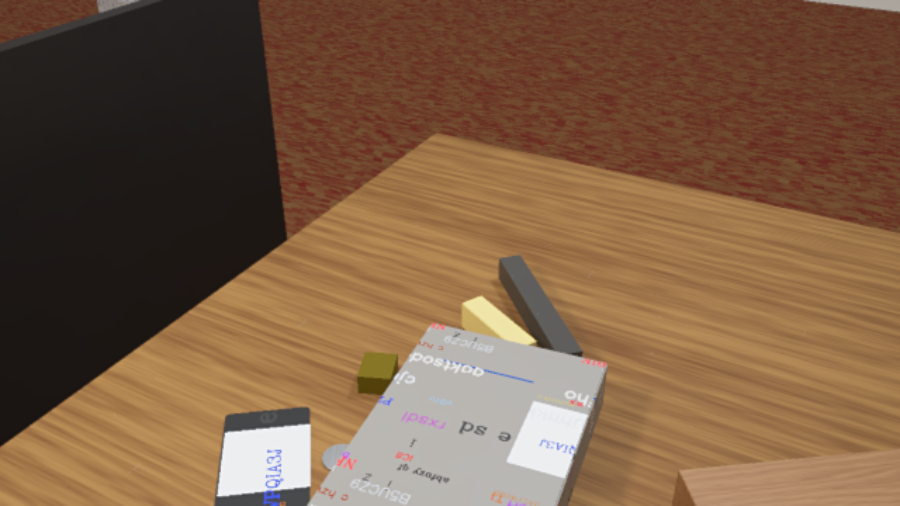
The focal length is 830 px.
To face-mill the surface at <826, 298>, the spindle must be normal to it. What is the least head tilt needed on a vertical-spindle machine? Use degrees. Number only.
0
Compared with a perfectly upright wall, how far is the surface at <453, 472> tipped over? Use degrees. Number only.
90
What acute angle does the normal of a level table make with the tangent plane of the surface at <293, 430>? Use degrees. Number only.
90
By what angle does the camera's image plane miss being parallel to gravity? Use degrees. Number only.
32
